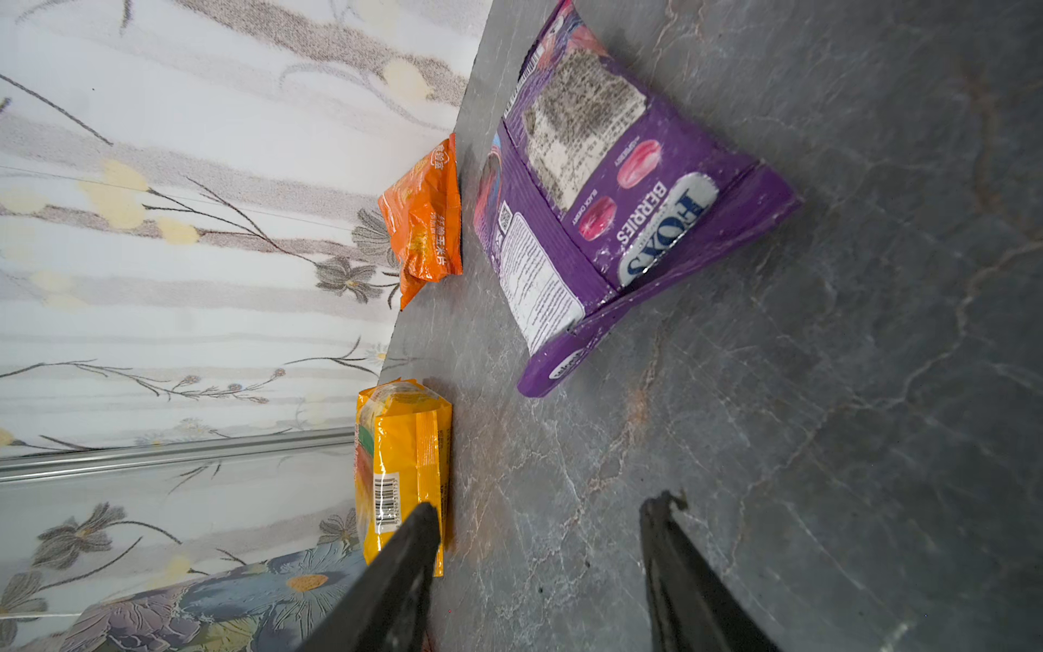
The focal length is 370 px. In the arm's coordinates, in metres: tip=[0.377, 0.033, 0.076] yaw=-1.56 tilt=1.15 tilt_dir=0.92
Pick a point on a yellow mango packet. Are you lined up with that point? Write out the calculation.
Yellow mango packet: at (403, 417)
Going straight down, the gripper lands at: (701, 487)
Error right in the image ≈ -0.246 m
Error up in the image ≈ -0.002 m
Image right, in the arm's axes = (cos(yaw), sin(yaw)) = (cos(-1.56), sin(-1.56)) = (0.011, -1.000)
Image up, in the arm's axes = (-sin(yaw), cos(yaw)) = (1.000, 0.011)
Move = error right × image right + error up × image up = -0.246 × (0.011, -1.000) + (-0.002) × (1.000, 0.011) = (-0.005, 0.246) m
Target = tip + move = (0.377, 0.033) + (-0.005, 0.246) = (0.372, 0.279) m
Length of the move = √((-0.005)² + 0.246²) = 0.246 m
Lined up (within 0.02 m)? 0.246 ≥ 0.02, so no
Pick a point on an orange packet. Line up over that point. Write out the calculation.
Orange packet: at (418, 202)
Going straight down, the gripper lands at: (701, 487)
Error right in the image ≈ -0.260 m
Error up in the image ≈ 0.184 m
Image right, in the arm's axes = (cos(yaw), sin(yaw)) = (cos(-1.56), sin(-1.56)) = (0.011, -1.000)
Image up, in the arm's axes = (-sin(yaw), cos(yaw)) = (1.000, 0.011)
Move = error right × image right + error up × image up = -0.260 × (0.011, -1.000) + 0.184 × (1.000, 0.011) = (0.181, 0.262) m
Target = tip + move = (0.377, 0.033) + (0.181, 0.262) = (0.558, 0.295) m
Length of the move = √(0.181² + 0.262²) = 0.318 m
Lined up before moving (within 0.02 m)? 0.318 ≥ 0.02, so no
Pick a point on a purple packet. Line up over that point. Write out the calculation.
Purple packet: at (617, 200)
Going straight down, the gripper lands at: (701, 487)
Error right in the image ≈ -0.011 m
Error up in the image ≈ 0.095 m
Image right, in the arm's axes = (cos(yaw), sin(yaw)) = (cos(-1.56), sin(-1.56)) = (0.011, -1.000)
Image up, in the arm's axes = (-sin(yaw), cos(yaw)) = (1.000, 0.011)
Move = error right × image right + error up × image up = -0.011 × (0.011, -1.000) + 0.095 × (1.000, 0.011) = (0.095, 0.012) m
Target = tip + move = (0.377, 0.033) + (0.095, 0.012) = (0.472, 0.045) m
Length of the move = √(0.095² + 0.012²) = 0.096 m
Lined up before moving (within 0.02 m)? 0.096 ≥ 0.02, so no
